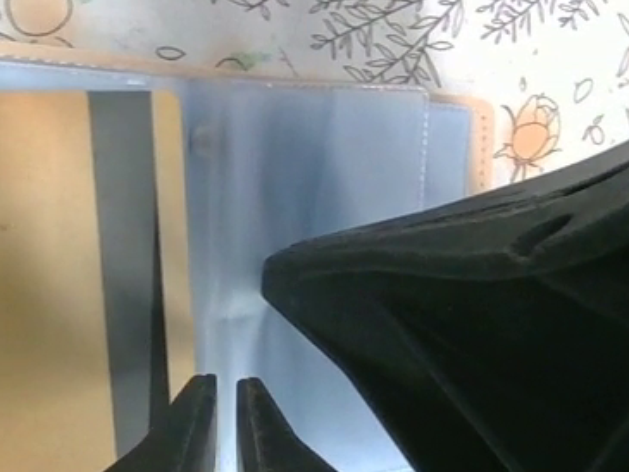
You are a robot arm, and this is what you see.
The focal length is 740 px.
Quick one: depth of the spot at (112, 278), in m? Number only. 0.15
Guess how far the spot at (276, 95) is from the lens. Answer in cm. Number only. 17
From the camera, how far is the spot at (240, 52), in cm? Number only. 17
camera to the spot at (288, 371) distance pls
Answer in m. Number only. 0.18
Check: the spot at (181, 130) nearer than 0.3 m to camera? yep
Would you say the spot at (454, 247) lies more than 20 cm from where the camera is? nope
